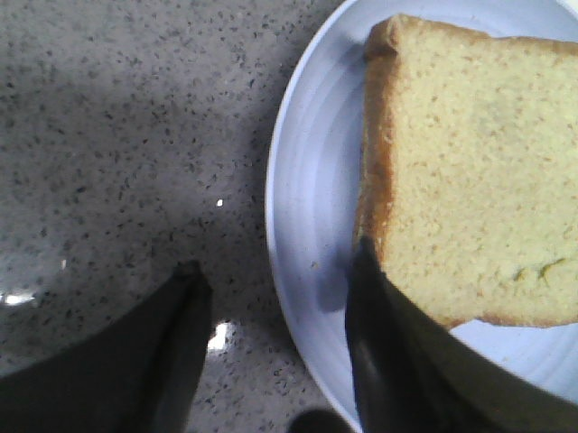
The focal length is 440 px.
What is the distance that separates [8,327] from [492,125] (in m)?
0.183

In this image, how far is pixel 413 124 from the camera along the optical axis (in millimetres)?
156

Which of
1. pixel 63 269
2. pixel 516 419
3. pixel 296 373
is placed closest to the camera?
pixel 516 419

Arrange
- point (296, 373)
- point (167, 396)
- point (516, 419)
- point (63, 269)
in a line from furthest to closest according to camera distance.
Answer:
1. point (296, 373)
2. point (63, 269)
3. point (167, 396)
4. point (516, 419)

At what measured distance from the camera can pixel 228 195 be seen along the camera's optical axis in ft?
0.600

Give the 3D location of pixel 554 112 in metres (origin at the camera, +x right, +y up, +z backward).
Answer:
(0.100, 0.032, -0.169)

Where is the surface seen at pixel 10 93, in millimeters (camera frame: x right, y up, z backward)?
(-98, 36, -157)

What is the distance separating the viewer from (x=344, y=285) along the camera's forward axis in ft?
0.622

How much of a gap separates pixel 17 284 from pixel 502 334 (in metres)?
0.219

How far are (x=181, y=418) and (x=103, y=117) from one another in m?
0.116

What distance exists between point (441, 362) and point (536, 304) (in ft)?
0.407

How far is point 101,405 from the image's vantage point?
62 millimetres

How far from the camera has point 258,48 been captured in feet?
0.637

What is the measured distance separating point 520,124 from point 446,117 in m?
0.031

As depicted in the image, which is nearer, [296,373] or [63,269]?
[63,269]

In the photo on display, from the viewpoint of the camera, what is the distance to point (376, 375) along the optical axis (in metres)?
0.093

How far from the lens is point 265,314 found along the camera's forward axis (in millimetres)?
184

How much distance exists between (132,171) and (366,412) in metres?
0.119

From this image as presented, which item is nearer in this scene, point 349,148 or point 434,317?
point 434,317

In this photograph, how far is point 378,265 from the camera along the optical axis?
115mm

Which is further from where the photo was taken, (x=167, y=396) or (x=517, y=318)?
(x=517, y=318)

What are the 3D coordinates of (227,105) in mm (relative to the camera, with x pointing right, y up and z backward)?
(-26, 38, -186)

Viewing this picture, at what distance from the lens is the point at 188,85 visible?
181 millimetres
